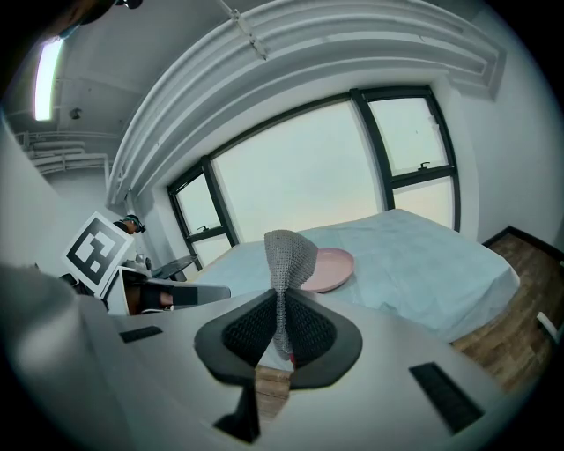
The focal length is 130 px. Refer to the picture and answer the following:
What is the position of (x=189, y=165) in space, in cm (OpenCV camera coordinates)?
(-113.1, -73.8, 138.6)

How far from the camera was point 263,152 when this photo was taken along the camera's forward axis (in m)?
1.242

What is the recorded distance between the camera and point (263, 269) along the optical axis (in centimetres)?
59.3

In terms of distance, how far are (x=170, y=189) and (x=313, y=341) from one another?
2.444 m

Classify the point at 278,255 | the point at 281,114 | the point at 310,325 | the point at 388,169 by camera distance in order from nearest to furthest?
the point at 310,325, the point at 278,255, the point at 388,169, the point at 281,114

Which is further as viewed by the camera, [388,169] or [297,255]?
[388,169]

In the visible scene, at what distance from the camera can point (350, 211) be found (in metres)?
1.159

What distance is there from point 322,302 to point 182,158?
170.3 centimetres

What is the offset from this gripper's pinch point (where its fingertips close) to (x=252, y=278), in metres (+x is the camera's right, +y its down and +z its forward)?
(-0.116, 0.183, 0.437)

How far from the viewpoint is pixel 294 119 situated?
3.481 feet

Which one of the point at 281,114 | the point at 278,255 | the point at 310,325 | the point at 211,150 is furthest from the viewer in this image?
the point at 211,150

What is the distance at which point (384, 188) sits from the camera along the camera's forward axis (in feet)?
3.059

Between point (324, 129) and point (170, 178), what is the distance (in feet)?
6.464

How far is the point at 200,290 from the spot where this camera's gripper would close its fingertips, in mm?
86

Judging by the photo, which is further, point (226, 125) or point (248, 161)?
point (248, 161)

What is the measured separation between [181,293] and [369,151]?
1404 millimetres

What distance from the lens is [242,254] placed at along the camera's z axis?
2.941 ft

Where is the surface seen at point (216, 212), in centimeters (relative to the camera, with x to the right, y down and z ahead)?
(-82.4, -14.8, 159.7)

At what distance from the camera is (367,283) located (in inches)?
12.40

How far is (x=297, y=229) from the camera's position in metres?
1.358

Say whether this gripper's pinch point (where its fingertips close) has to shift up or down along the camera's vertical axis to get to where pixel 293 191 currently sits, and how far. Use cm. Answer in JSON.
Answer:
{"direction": "up", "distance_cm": 37.2}

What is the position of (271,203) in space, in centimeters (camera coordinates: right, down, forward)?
(-9.4, -22.1, 136.2)

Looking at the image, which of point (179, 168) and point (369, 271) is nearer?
point (369, 271)

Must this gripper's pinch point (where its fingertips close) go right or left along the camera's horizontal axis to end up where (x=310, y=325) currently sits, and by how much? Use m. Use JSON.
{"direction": "right", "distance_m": 0.025}

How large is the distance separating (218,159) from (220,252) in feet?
3.972

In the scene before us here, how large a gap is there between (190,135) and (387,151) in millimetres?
1844

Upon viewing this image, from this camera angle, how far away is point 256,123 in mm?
1091
